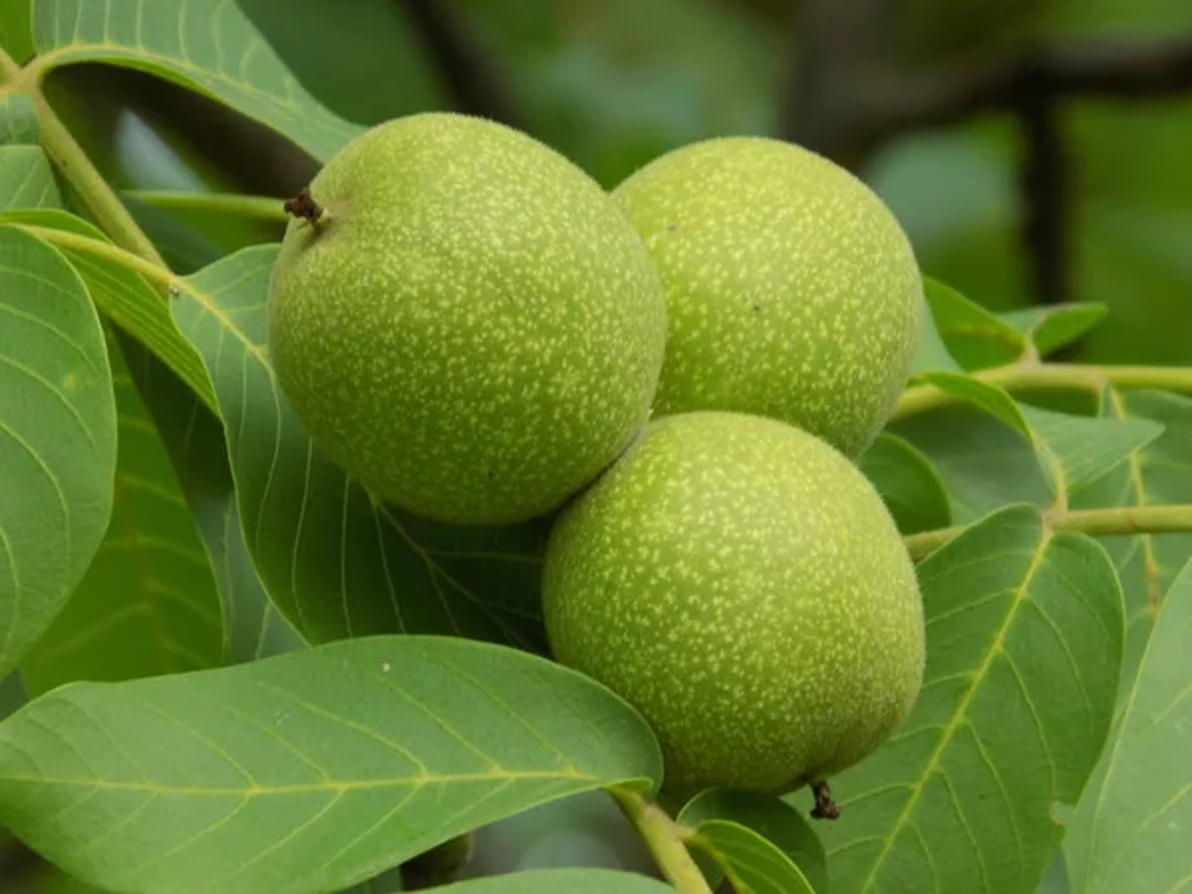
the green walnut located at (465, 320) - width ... 4.7cm.
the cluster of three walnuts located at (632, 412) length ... 9.1cm.
